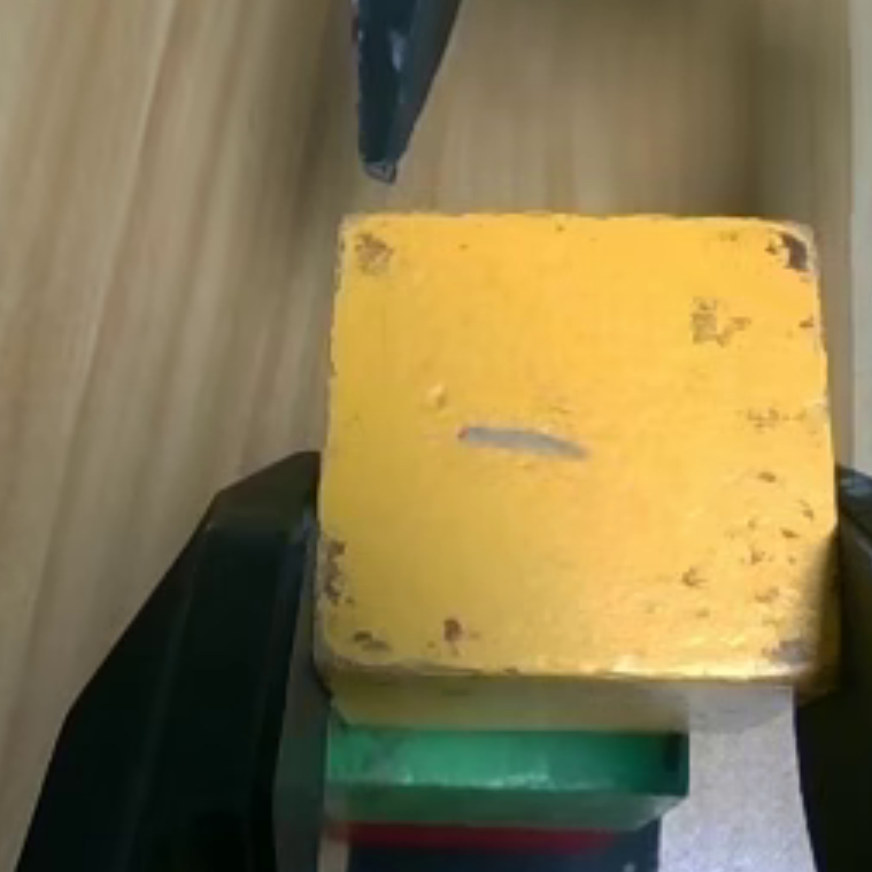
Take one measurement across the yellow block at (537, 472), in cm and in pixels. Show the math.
Real span ~ 4.1 cm
Endpoints: (325, 472), (832, 472)
Span in the image = 832 - 325 = 507 px
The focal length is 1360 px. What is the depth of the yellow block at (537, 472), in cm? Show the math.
Depth = focal length * real span / span in the image = 1360 * 4.1 / 507 = 11.0 cm
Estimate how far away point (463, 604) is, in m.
0.104
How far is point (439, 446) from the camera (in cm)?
11.0
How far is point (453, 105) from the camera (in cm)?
27.3
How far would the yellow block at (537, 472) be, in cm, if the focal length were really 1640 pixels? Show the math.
Depth = focal length * real span / span in the image = 1640 * 4.1 / 507 = 13.3 cm
